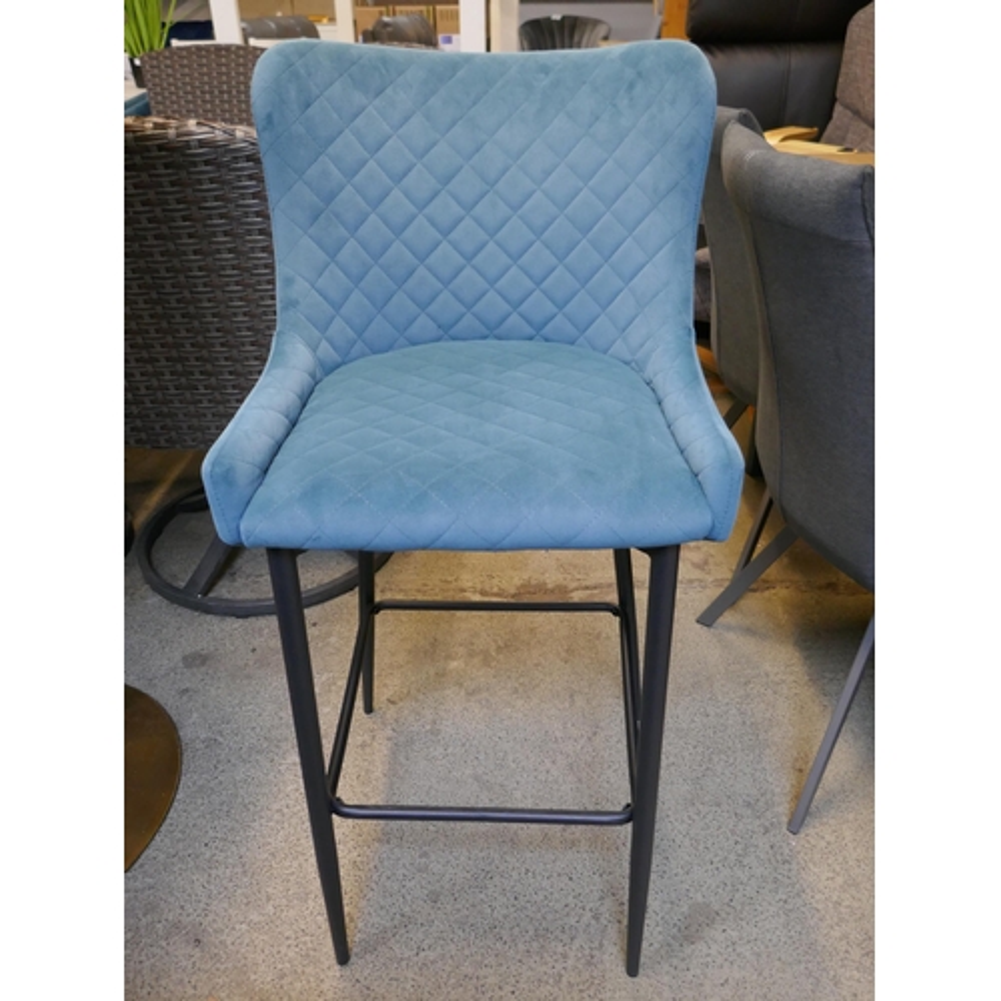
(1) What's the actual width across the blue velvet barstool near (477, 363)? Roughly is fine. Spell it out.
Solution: forty-eight centimetres
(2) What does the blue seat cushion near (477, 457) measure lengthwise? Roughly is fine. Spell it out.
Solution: forty centimetres
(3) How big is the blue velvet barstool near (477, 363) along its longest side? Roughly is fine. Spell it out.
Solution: one hundred three centimetres
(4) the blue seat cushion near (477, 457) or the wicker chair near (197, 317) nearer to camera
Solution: the blue seat cushion
